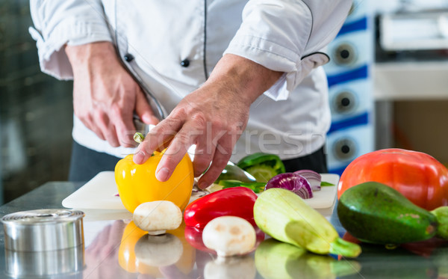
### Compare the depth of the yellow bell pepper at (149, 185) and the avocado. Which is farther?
yellow bell pepper

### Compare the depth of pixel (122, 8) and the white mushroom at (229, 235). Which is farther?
pixel (122, 8)

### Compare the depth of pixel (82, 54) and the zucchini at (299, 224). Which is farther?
pixel (82, 54)

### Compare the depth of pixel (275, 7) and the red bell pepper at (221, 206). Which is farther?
pixel (275, 7)

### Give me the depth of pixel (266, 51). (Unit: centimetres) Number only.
103.5

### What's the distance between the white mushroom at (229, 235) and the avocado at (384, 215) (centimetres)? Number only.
14.9

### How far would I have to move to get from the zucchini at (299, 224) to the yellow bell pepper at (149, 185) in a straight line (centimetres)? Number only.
22.1

